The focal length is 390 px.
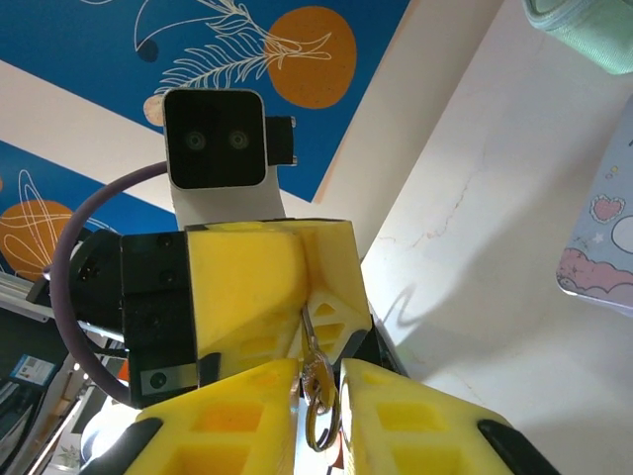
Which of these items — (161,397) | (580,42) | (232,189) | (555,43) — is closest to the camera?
(161,397)

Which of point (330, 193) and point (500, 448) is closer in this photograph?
point (500, 448)

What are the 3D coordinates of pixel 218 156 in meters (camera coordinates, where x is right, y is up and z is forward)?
(-0.042, 0.035, 0.167)

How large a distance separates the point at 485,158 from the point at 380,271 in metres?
0.243

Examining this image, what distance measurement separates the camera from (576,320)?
0.280 m

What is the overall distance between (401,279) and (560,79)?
30.5 cm

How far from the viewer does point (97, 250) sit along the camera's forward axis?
0.217 meters

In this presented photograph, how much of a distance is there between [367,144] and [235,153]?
22.47 inches

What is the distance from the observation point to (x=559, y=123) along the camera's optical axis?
38.2 cm

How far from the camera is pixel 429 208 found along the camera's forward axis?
56.7 centimetres

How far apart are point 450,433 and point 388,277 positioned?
55.0 centimetres

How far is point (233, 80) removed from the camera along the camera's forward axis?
66.2 cm

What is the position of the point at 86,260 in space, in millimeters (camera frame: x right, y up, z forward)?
(-125, -13, 212)

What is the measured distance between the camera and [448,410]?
0.067 m

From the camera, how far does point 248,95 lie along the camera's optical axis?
0.167 metres

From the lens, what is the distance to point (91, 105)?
65.5 cm

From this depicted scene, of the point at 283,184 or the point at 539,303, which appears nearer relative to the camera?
the point at 539,303

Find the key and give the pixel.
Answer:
(316, 378)
